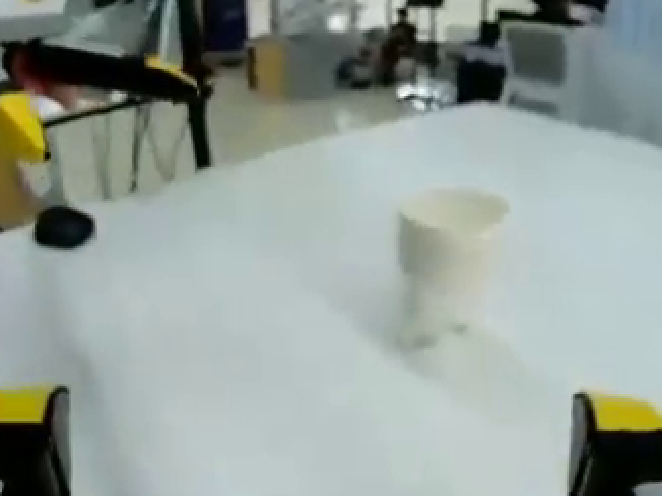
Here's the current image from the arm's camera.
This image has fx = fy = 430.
[request] The paper cup — real length?
[reply] 0.096 m
[request] Can you tell how far the paper cup is from the camera?
[reply] 0.241 m
